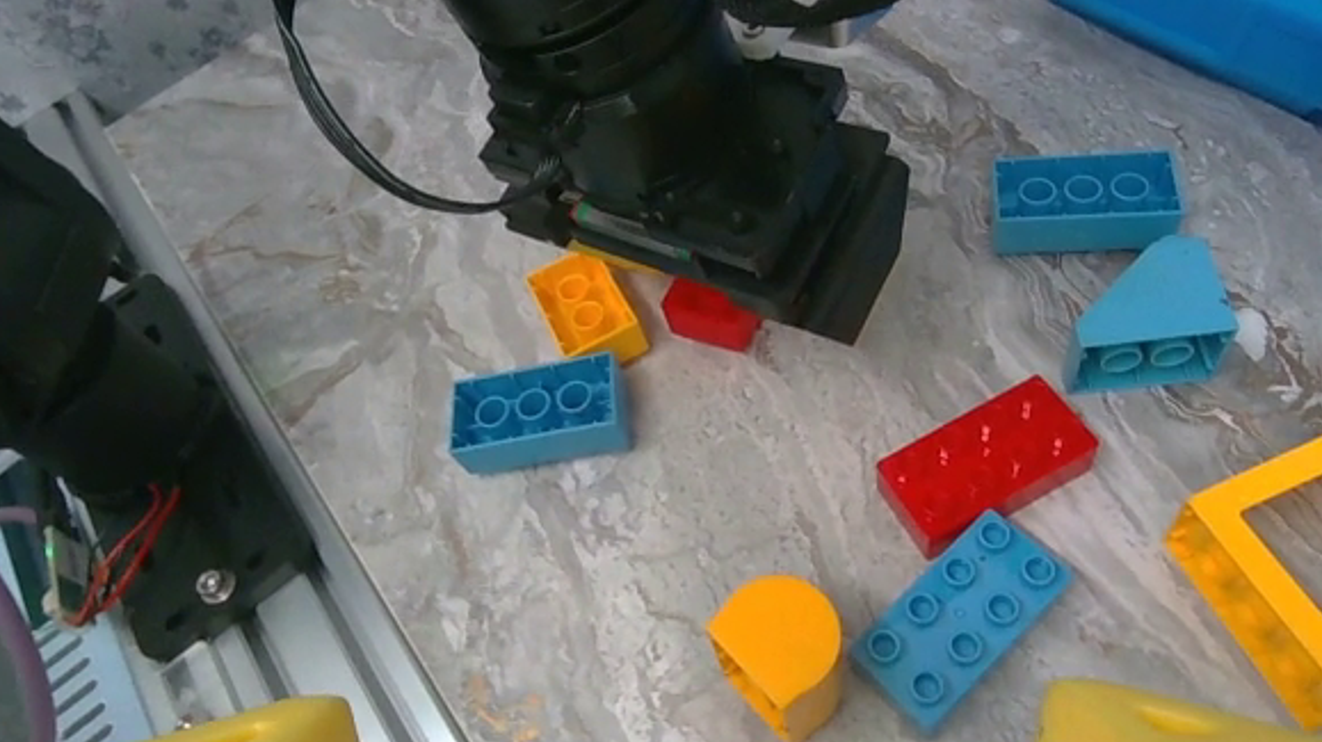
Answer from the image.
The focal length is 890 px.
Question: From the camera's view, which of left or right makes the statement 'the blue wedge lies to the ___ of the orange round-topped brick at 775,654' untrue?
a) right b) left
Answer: b) left

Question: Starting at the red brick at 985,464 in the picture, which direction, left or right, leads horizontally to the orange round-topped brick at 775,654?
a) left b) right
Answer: a) left

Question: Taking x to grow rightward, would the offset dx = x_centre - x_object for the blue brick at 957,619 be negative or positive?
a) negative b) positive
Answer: a) negative

